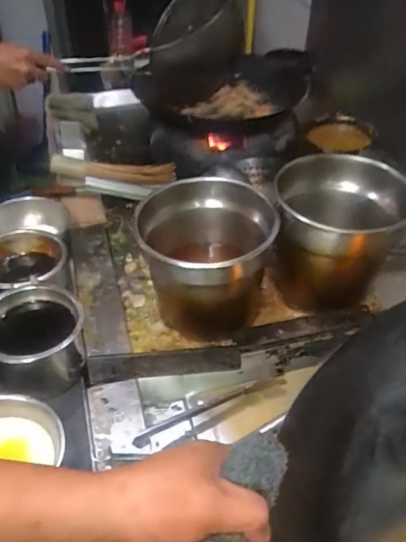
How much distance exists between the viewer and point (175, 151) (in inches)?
52.32

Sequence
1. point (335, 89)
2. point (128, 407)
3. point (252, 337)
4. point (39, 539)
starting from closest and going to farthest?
point (39, 539) < point (128, 407) < point (252, 337) < point (335, 89)

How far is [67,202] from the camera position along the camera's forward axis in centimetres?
117.1

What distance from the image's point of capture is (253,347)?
0.831 m

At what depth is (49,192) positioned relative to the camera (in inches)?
47.07

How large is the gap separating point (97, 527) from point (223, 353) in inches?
21.34

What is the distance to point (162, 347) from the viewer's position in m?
0.855

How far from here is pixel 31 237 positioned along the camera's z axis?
0.914 metres

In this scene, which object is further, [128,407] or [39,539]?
[128,407]

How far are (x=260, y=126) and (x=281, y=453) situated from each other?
107.3 centimetres

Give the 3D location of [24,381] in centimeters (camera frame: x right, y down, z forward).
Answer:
(-27.4, 17.0, 73.4)

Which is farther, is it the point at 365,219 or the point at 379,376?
the point at 365,219

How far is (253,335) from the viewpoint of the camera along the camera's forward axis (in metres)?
0.847

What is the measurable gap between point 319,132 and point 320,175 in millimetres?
409

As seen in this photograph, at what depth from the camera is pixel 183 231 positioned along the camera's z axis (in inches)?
36.56

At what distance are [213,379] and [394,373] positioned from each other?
0.389 m

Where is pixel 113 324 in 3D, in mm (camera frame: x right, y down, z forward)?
(-163, 97, 879)

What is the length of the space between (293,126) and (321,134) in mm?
77

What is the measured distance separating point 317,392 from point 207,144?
0.975 meters

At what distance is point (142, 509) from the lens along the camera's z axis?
0.287 m

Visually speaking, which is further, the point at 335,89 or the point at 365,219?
the point at 335,89

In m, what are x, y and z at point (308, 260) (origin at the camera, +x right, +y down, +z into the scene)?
(0.181, -0.017, 0.840)

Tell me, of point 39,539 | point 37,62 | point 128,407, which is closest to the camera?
point 39,539
